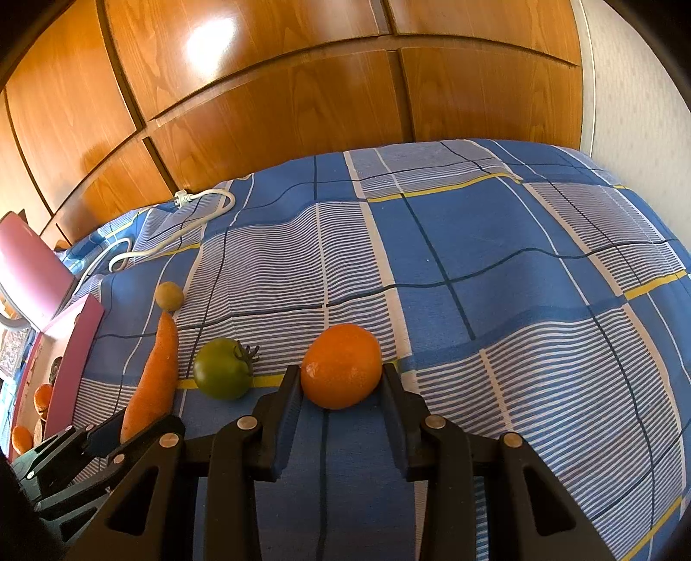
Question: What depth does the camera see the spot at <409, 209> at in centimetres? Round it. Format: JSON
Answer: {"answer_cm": 20}

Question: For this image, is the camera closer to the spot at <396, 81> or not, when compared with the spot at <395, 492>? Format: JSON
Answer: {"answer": false}

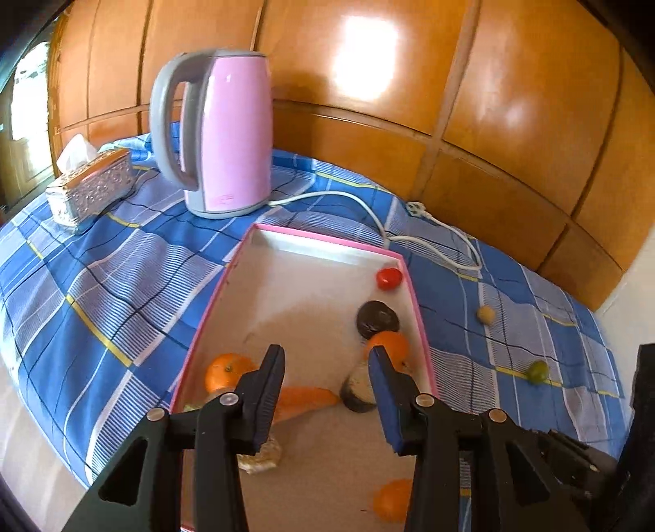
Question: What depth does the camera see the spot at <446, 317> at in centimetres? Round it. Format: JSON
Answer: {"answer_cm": 28}

